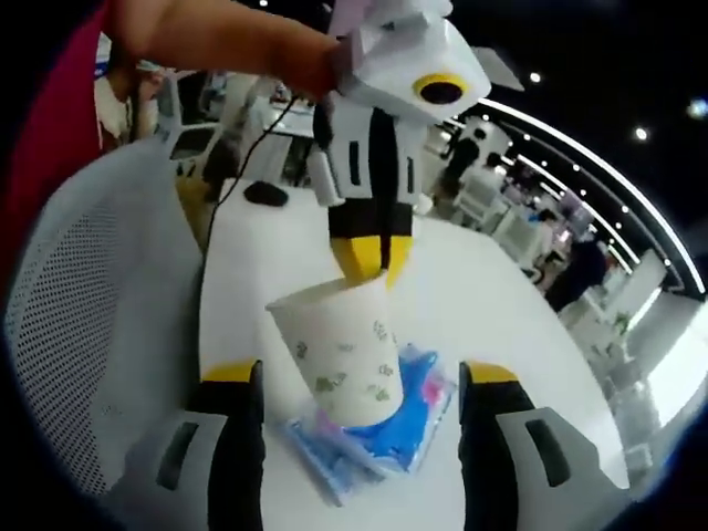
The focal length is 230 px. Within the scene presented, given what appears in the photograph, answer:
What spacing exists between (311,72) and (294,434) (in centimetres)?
28.0

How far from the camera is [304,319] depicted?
10.0cm

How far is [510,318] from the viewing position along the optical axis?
0.535 meters

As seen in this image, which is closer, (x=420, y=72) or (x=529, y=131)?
(x=420, y=72)

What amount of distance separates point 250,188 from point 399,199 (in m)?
0.417

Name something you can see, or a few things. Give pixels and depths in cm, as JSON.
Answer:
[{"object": "packet", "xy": [407, 404], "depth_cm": 19.1}]

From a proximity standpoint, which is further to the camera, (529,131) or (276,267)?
(529,131)

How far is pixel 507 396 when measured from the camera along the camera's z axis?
0.064 m

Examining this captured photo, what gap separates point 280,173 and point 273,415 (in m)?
1.784

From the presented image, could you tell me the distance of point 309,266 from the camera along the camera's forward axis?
0.380 meters

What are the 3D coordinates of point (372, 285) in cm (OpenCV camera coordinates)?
(0.7, 1.1, 10.9)

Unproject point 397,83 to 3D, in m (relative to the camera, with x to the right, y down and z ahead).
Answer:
(0.019, -0.088, 0.090)

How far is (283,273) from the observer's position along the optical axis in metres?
0.342

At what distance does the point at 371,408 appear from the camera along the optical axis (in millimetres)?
107

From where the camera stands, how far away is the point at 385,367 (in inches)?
4.37

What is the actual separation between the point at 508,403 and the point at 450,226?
91.5cm

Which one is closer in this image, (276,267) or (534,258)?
(276,267)

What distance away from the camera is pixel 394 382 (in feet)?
0.380
